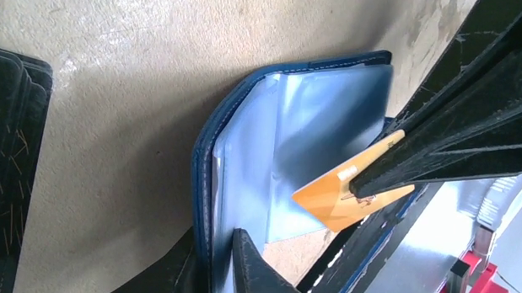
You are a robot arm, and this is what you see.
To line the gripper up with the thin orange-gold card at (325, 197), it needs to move 49 mm right.
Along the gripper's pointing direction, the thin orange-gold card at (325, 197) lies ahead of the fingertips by 25 mm.
